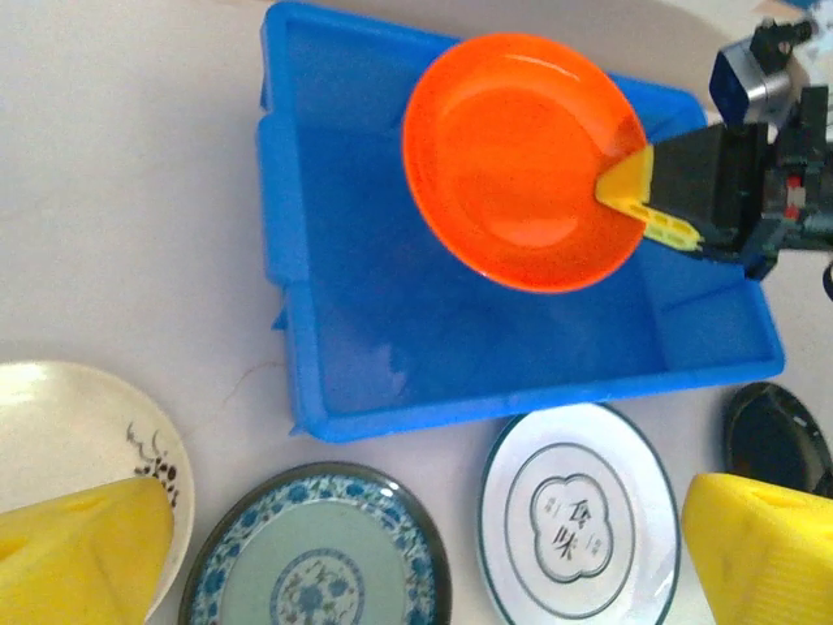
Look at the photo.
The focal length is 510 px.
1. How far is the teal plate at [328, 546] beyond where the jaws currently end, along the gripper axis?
about 14.0 centimetres
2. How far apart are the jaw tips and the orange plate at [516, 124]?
about 26.2 centimetres
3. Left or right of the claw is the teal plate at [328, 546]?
left
